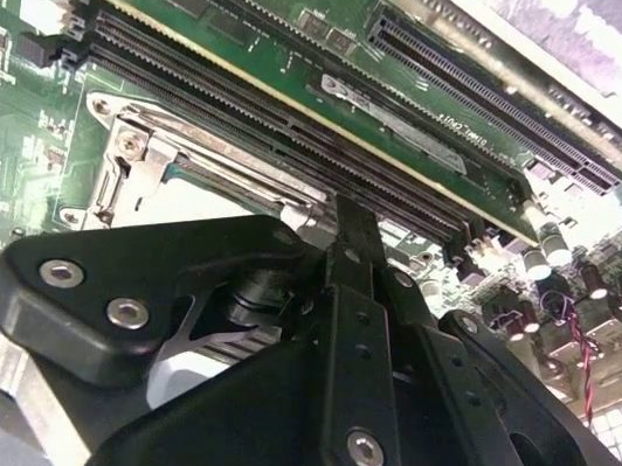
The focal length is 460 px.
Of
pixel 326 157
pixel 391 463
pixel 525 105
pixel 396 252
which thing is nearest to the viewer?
pixel 391 463

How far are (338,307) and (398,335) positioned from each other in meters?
0.02

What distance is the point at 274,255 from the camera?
0.11m

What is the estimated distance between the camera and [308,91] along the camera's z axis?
114 millimetres

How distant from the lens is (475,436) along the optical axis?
7.1 centimetres

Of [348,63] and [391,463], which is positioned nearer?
[391,463]

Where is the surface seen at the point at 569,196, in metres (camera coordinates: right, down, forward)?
(0.089, -0.012, 0.157)

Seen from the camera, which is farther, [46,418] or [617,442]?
[617,442]

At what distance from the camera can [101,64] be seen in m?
0.14

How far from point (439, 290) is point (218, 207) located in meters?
0.10

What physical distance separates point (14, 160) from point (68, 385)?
0.439 feet

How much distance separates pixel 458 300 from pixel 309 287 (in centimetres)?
10.6

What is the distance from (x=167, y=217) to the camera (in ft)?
0.56

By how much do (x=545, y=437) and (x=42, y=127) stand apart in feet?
0.57

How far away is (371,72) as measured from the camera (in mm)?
136

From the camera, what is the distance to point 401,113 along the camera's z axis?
0.14m

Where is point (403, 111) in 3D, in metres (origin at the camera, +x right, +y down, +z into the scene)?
(0.027, -0.036, 0.136)

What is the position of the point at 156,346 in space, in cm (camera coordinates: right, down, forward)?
(-2.3, 1.7, 7.0)

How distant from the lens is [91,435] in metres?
0.06

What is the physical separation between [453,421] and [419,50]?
3.53 inches

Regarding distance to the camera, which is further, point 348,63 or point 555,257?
point 555,257

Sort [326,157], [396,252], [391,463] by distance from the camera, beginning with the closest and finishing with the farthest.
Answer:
[391,463] → [326,157] → [396,252]

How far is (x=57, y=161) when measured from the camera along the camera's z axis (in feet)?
0.55
